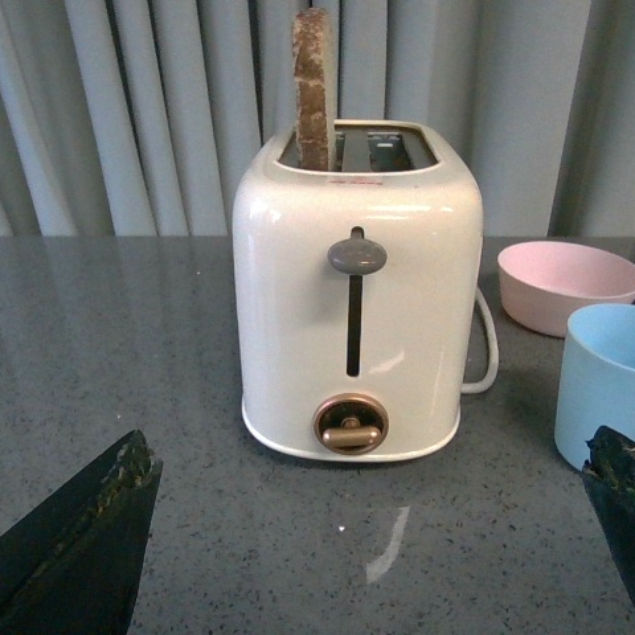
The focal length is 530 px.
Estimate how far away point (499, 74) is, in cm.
55.2
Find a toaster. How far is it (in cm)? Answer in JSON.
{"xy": [356, 257], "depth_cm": 20.5}
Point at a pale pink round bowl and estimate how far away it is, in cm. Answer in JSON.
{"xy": [544, 291], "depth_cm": 40.4}
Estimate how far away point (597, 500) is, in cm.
9.6
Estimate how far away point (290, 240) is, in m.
0.231
